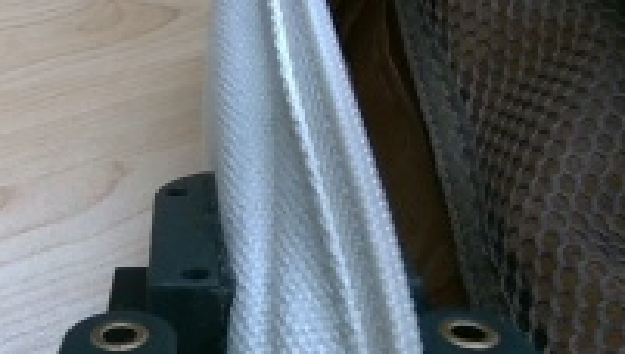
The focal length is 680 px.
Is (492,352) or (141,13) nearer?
(492,352)

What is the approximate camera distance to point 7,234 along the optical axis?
168mm

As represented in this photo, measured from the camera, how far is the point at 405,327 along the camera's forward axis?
78 mm

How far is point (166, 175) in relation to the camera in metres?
0.20

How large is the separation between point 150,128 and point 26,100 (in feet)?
0.13

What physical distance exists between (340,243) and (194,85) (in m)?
0.15

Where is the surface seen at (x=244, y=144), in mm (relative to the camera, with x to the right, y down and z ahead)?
(-10, -5, 97)

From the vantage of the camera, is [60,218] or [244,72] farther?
[60,218]

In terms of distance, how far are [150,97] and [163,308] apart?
146mm

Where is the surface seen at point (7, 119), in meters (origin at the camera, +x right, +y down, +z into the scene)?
(-0.091, -0.018, 0.193)

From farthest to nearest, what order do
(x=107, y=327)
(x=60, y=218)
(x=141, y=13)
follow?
1. (x=141, y=13)
2. (x=60, y=218)
3. (x=107, y=327)

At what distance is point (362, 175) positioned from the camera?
89mm

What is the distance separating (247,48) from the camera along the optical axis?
0.341 feet

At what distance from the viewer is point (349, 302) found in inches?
3.21

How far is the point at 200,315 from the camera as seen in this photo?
0.265 ft

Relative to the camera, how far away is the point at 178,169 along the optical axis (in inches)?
7.88

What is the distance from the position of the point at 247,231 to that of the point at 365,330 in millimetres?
21
